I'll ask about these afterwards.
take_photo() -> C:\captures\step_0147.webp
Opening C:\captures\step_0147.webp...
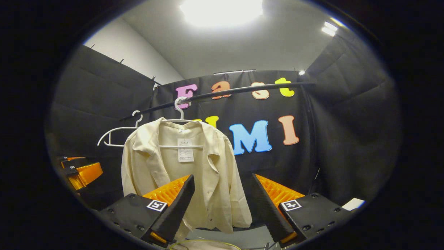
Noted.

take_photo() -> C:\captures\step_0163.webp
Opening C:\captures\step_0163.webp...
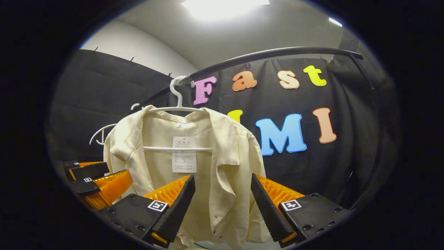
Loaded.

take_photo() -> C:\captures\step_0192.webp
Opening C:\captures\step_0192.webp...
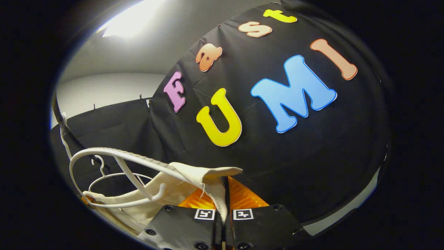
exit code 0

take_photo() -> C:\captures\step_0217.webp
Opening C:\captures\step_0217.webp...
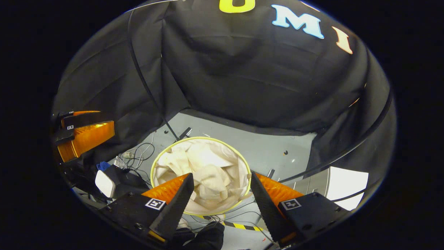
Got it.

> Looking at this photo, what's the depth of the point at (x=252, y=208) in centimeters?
49.8
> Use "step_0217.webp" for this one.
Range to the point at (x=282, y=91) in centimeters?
65.0
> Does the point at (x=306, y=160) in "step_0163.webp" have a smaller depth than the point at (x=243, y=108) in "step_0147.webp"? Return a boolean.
True
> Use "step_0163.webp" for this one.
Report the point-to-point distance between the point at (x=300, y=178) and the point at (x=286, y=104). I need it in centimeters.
59.7
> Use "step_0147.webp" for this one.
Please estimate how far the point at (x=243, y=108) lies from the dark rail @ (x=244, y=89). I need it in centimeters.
69.0
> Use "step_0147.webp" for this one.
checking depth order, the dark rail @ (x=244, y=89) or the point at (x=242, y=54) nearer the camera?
dark rail @ (x=244, y=89)
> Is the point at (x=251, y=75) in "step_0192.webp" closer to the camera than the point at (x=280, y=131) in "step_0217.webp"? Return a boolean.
True
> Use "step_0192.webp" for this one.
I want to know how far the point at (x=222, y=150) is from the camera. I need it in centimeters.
60.3
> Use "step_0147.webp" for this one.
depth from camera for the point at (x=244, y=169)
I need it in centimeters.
87.7
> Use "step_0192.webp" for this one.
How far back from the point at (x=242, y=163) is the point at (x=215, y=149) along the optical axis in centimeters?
8.8
